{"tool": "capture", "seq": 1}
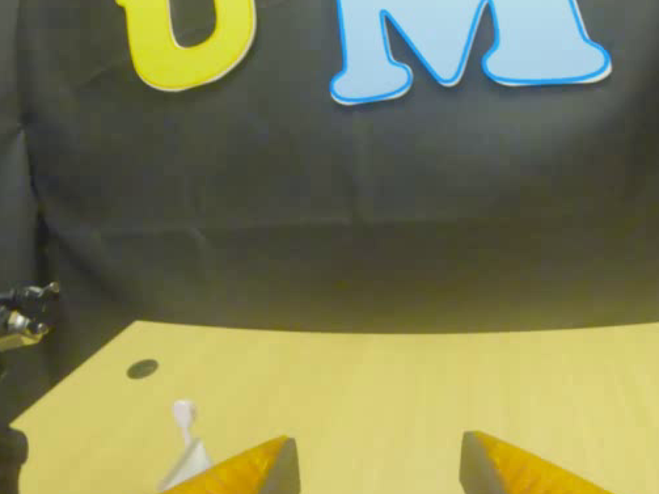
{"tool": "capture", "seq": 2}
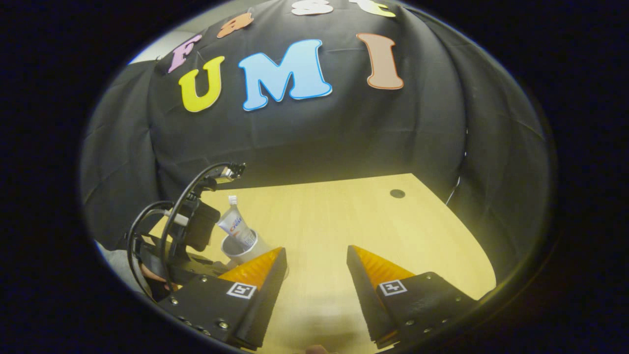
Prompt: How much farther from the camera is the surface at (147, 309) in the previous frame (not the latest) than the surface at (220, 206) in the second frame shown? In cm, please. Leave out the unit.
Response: 28.2

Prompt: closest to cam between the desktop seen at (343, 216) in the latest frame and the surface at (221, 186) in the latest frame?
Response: desktop seen at (343, 216) in the latest frame

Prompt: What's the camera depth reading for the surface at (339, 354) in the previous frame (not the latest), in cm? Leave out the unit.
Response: 54.5

